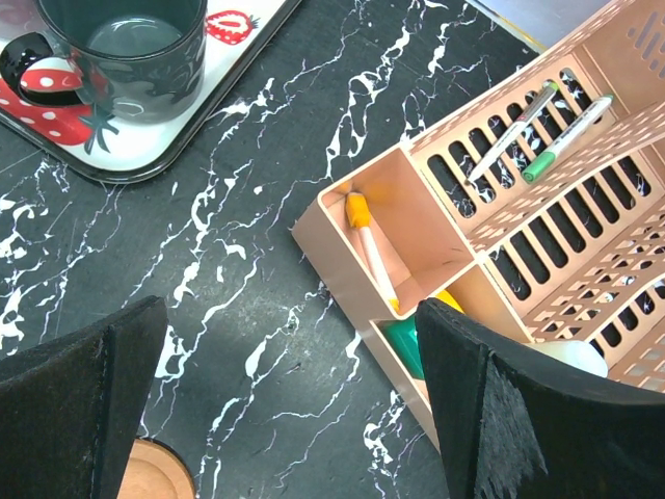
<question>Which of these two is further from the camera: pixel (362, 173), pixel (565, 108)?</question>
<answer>Pixel (565, 108) is further.</answer>
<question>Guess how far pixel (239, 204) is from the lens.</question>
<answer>Around 12.8 in.</answer>
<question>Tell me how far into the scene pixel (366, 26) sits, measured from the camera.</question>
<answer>Roughly 14.9 in.</answer>
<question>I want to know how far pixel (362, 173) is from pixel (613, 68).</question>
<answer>Around 11.4 in.</answer>
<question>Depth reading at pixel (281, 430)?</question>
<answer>Roughly 12.1 in from the viewpoint.</answer>
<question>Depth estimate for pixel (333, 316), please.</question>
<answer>Looks like 13.0 in.</answer>
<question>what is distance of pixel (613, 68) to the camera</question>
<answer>About 16.0 in from the camera.</answer>
